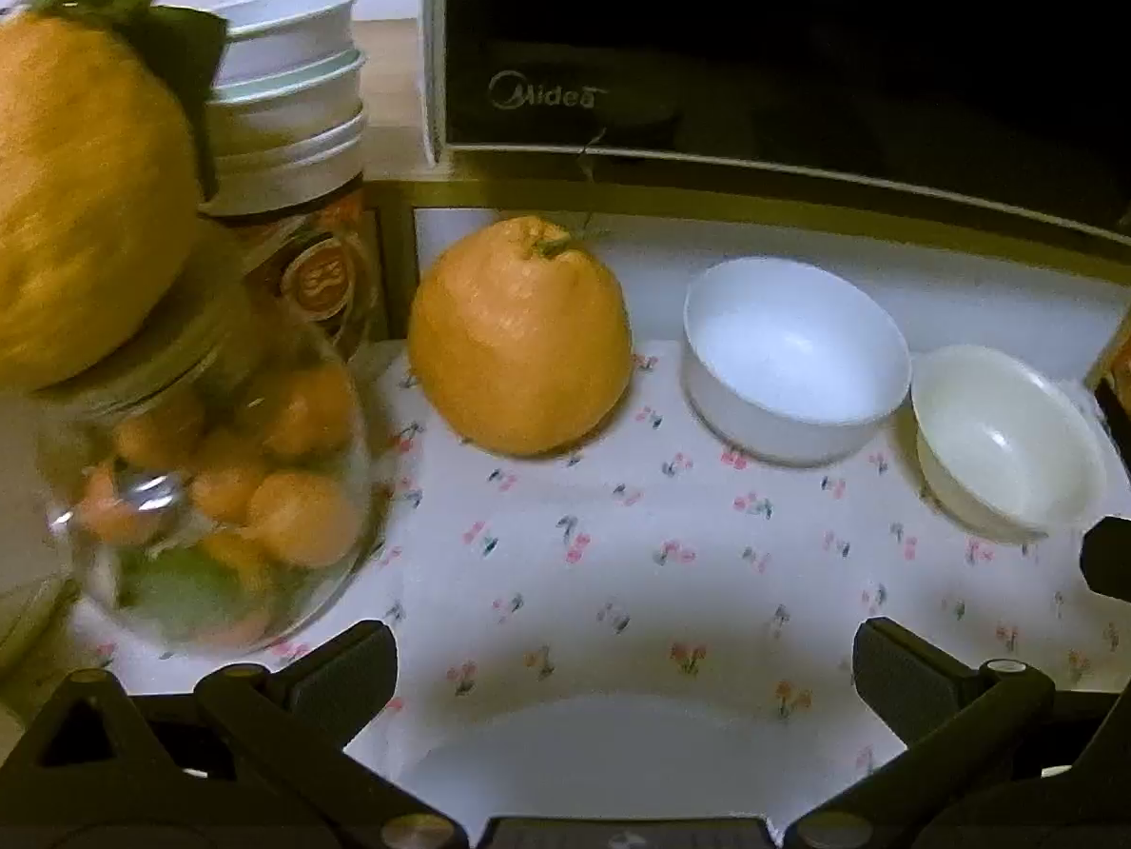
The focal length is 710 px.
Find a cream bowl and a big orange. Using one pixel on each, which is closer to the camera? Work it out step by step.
Cream bowl: at (1006, 438), depth ≈ 34.3 cm
Big orange: at (521, 338), depth ≈ 25.5 cm
Comparison: 25.5 < 34.3
Closer: big orange
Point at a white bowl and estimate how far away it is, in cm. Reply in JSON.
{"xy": [797, 362], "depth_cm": 35.7}
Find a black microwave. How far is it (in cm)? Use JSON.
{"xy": [821, 5], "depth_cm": 20.9}
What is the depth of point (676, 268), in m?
0.356
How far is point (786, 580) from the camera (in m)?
0.286
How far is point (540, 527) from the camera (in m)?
0.283
